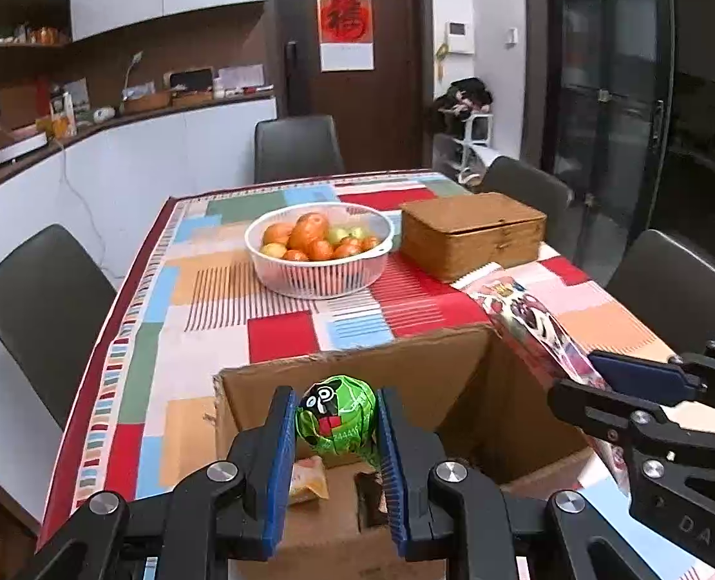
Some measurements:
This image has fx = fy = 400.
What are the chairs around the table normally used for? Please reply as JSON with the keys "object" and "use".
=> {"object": "chair", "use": "sitting on"}
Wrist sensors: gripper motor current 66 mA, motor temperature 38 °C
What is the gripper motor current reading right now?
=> 66 mA
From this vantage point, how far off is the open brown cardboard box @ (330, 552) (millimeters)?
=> About 165 mm
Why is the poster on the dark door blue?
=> It isn't blue; it's red and white.
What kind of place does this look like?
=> It looks like a home dining area, with chairs around a table and a kitchen-style counter behind it.
